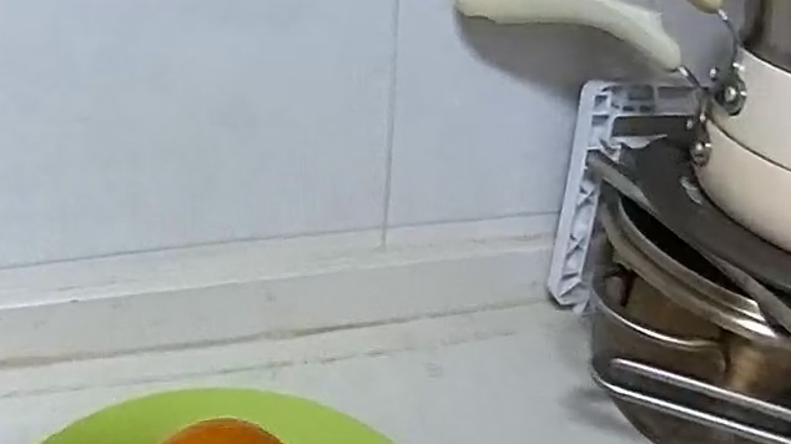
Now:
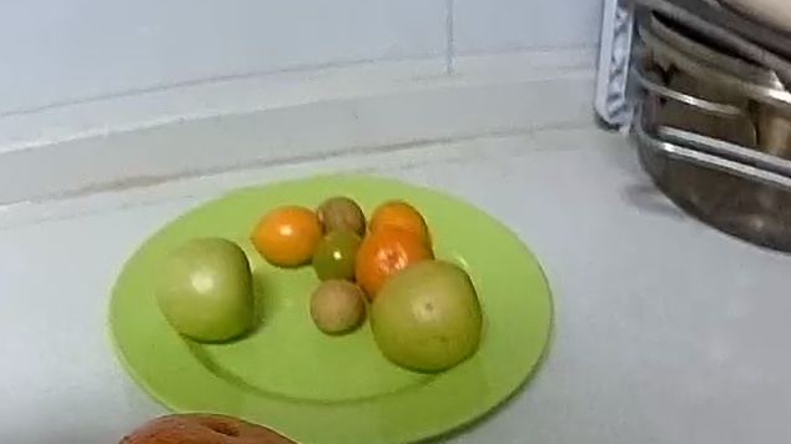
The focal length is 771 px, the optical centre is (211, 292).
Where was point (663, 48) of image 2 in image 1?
[627, 248]
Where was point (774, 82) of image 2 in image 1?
[751, 311]
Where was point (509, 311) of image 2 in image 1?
out of view
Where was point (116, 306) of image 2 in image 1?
out of view
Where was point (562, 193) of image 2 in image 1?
[495, 402]
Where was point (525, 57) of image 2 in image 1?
[472, 228]
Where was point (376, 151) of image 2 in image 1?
[293, 334]
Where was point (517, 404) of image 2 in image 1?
out of view
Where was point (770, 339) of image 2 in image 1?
out of view
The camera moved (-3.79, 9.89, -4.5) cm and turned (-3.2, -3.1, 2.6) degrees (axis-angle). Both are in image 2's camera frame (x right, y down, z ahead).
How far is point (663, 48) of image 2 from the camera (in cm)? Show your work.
In image 1: (627, 248)
Lens distortion: too large to triangulate
Depth by eye ≈ 40.2 cm
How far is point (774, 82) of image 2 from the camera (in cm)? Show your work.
In image 1: (751, 311)
Lens distortion: too large to triangulate
Depth by eye ≈ 33.7 cm
